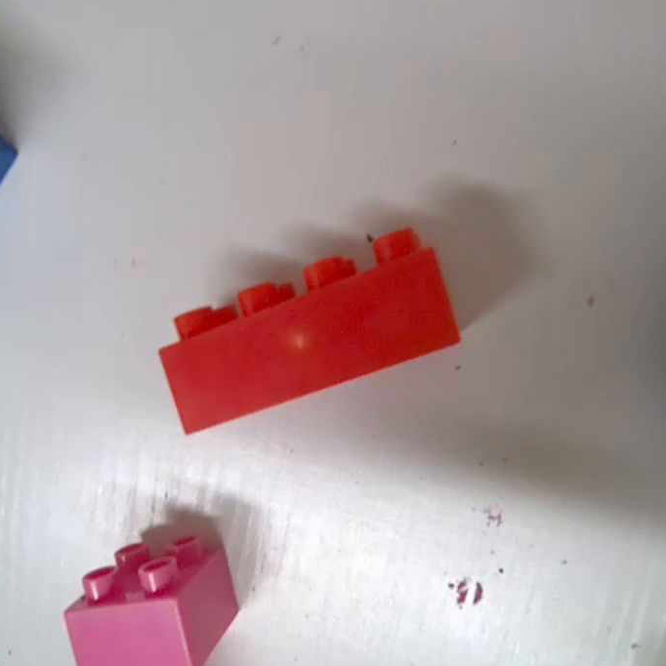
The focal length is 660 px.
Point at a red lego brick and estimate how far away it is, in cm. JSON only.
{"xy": [363, 322], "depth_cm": 13.8}
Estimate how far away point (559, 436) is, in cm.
16.3
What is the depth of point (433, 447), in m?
0.169
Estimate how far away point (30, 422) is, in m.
0.187
